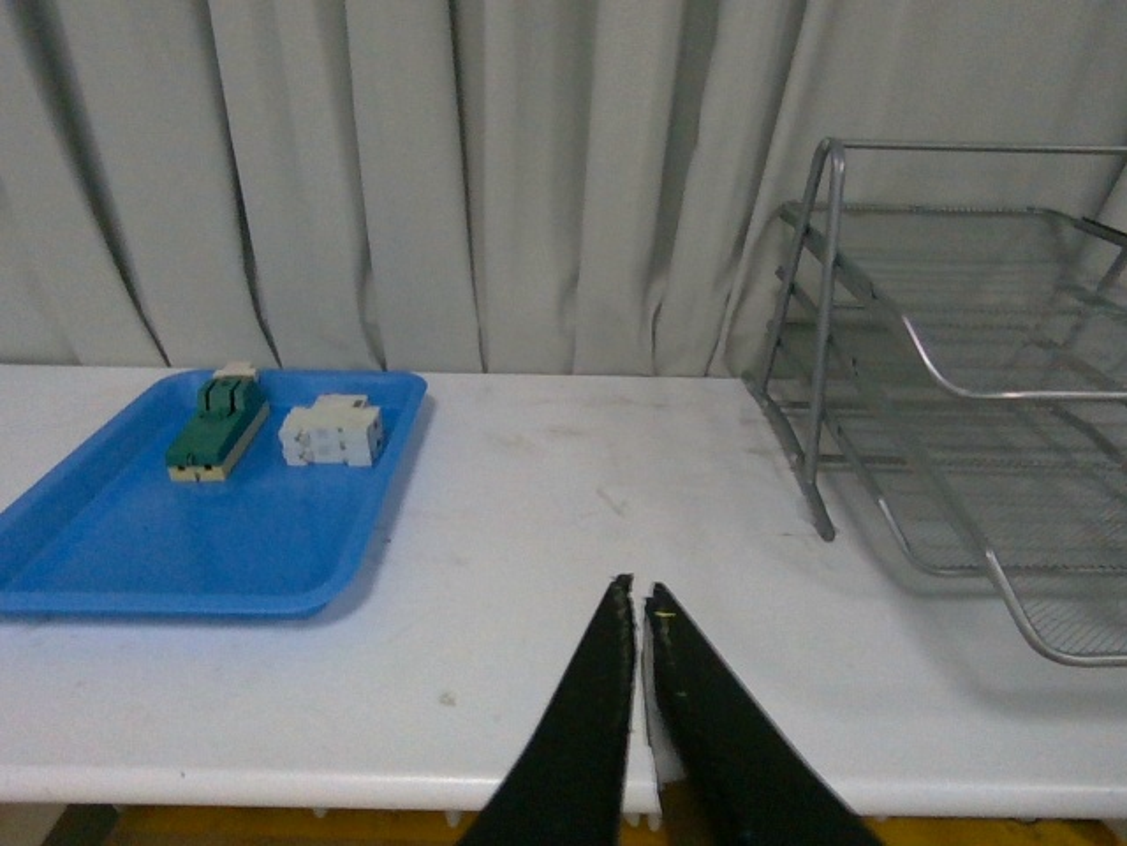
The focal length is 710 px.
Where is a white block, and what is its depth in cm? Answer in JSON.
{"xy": [331, 432], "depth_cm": 57.8}
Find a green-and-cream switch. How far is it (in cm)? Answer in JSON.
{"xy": [217, 423], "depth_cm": 60.1}
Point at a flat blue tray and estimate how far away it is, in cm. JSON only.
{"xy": [194, 512], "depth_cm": 53.9}
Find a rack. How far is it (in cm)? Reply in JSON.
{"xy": [951, 379], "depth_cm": 39.4}
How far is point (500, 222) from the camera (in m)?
0.651
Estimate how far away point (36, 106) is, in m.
0.588
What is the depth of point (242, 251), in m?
0.675
